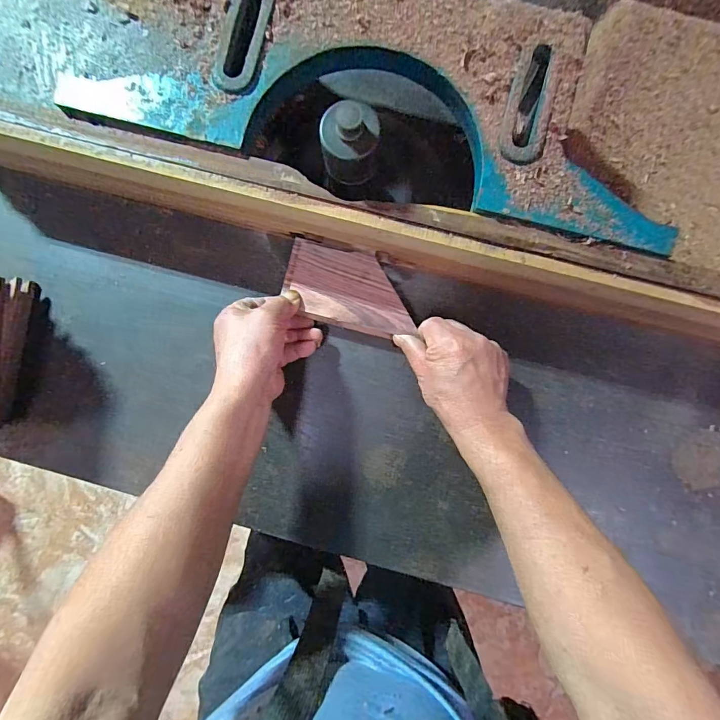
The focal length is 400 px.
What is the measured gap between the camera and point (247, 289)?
45.5cm

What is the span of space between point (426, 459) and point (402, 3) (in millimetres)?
419

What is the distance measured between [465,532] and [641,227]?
0.331m

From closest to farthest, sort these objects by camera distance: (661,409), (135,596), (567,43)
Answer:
(135,596)
(567,43)
(661,409)

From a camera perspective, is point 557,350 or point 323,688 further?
point 557,350

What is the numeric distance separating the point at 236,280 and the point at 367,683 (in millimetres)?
415

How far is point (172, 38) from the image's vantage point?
1.478 feet

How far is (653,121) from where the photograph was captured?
0.437 metres

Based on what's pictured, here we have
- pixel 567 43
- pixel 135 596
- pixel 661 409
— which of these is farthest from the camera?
pixel 661 409

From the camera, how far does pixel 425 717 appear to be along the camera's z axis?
0.322 meters

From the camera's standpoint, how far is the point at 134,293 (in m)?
0.444

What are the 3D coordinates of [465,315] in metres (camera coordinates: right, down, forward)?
(0.115, -0.048, 0.436)

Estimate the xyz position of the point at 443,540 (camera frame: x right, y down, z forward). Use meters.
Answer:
(0.090, 0.194, 0.430)

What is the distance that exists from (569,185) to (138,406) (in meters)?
0.475

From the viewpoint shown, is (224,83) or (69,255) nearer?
(224,83)

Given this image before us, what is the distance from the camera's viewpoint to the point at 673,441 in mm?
423

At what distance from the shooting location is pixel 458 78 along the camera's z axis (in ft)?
1.084

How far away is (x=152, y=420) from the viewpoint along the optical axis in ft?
1.451

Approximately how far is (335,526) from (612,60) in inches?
23.23

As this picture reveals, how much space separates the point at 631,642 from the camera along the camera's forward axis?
24.8 cm

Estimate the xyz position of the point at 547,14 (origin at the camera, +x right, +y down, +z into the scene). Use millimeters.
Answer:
(153, -282, 325)

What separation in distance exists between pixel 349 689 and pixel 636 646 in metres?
0.222
